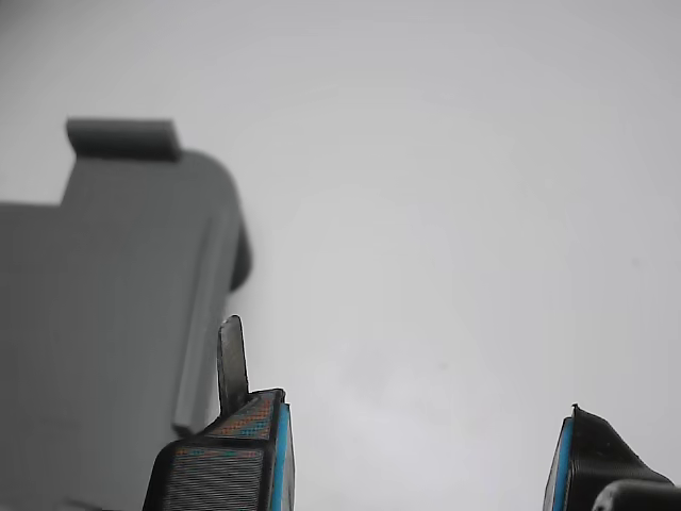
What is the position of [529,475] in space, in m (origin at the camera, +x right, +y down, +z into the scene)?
(0.080, 0.092, 0.314)

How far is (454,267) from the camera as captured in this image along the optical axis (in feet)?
1.186

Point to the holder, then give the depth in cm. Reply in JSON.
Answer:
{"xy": [108, 320], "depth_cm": 28.7}

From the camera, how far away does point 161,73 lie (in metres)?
0.421

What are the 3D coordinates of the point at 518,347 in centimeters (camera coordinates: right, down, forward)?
(7.9, 3.6, 34.2)

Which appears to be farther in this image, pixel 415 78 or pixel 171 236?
pixel 415 78

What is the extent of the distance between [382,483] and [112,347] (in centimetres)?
13.1

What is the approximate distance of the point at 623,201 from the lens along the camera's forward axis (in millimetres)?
381

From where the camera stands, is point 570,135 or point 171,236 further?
point 570,135

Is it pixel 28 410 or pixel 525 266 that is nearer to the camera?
pixel 28 410

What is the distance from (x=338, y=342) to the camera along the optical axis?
0.343 m

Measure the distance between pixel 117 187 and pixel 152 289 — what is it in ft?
0.188

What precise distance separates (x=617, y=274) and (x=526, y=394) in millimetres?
85

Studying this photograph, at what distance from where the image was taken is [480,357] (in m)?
0.340

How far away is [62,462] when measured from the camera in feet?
0.847

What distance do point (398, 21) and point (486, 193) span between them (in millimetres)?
139

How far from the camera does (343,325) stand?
0.347 m

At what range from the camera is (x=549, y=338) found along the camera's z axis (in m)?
0.345
